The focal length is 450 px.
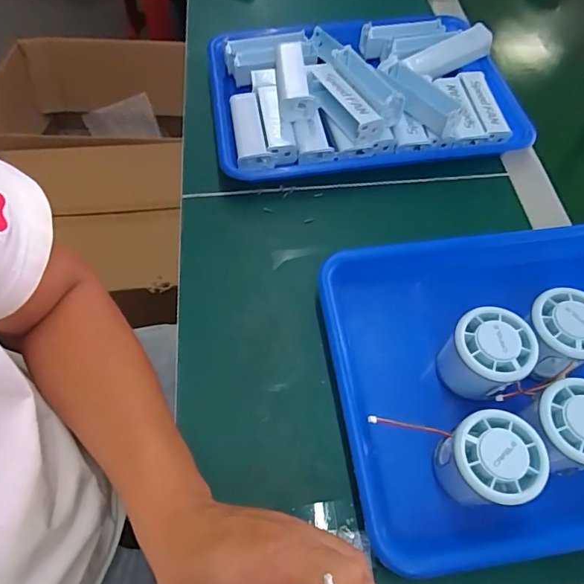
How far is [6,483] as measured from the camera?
11.27 inches

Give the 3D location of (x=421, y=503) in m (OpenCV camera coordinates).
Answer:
(0.092, 0.150, 0.316)

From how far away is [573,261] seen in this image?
0.432 m

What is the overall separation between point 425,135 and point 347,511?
37.6cm

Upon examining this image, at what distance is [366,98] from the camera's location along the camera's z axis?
474 mm

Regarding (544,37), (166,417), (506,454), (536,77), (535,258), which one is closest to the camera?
(506,454)

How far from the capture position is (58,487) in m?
0.324

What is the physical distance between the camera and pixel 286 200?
18.53 inches

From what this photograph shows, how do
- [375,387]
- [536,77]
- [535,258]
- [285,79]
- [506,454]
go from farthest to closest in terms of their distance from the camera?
[536,77] > [285,79] > [535,258] > [375,387] > [506,454]

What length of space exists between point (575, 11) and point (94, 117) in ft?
4.398

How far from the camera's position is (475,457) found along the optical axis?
28.1 centimetres

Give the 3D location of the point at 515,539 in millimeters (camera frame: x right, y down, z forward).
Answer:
(145, 161, 288)

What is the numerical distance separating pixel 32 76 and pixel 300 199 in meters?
1.072

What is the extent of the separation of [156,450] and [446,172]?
15.78 inches

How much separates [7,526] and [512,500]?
0.317 meters

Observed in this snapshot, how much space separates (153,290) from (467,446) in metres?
0.608

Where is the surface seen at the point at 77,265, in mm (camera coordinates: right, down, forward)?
(-174, -22, 366)

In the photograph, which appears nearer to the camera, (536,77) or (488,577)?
(488,577)

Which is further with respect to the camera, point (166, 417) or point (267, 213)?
point (267, 213)

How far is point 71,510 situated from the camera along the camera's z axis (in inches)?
12.82

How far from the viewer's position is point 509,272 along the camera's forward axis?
43.3 centimetres

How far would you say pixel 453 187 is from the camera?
482 millimetres

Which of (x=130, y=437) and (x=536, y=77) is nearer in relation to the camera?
(x=130, y=437)
